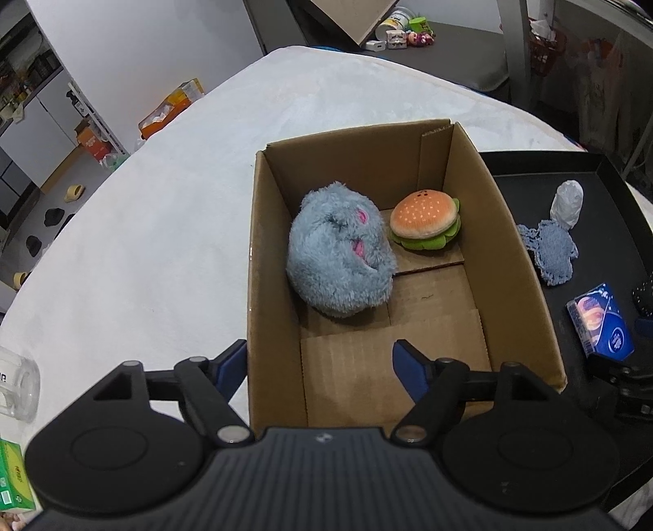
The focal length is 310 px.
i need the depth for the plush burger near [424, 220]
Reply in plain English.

Maybe 21.7 cm.

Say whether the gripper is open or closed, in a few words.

It's open

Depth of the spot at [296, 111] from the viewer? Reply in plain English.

It's about 41.2 cm away.

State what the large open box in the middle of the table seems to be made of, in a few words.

Brown cardboard

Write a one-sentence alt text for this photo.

A black gripper reaches towards an open box holding a fluffy grey-blue plush and a toy burger on a white-covered table.

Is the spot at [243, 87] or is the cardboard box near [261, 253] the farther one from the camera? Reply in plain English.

My answer is the spot at [243, 87].

